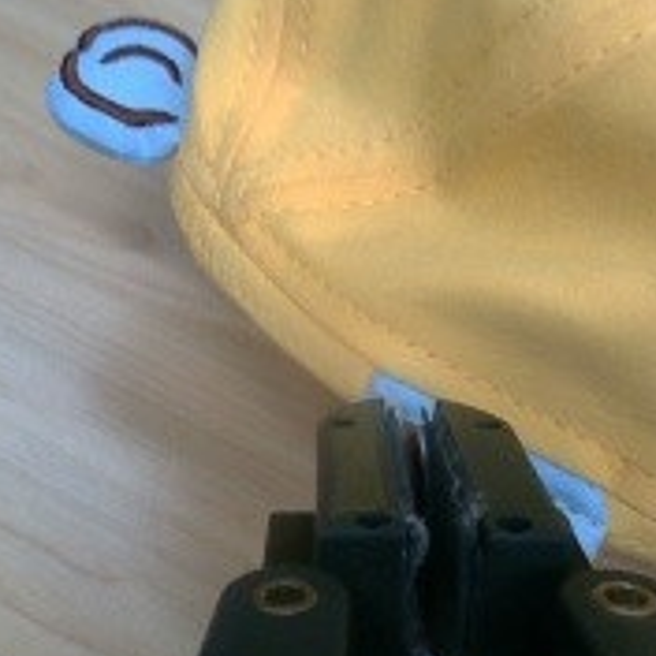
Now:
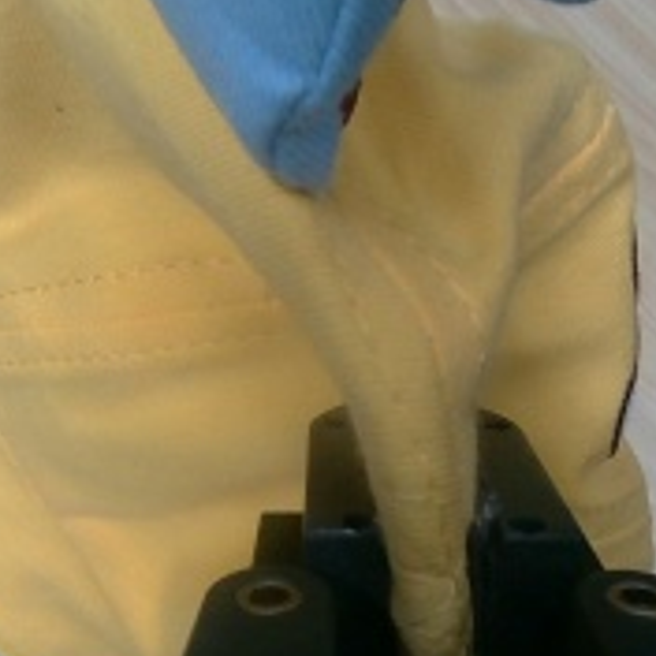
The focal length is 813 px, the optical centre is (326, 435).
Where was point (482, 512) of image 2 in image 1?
on the gripper
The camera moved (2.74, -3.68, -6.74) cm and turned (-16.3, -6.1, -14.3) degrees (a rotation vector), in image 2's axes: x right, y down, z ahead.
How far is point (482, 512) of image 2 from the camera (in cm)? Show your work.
In image 1: it moves with the camera, so can't triangulate
Depth by eye ≈ 8.3 cm
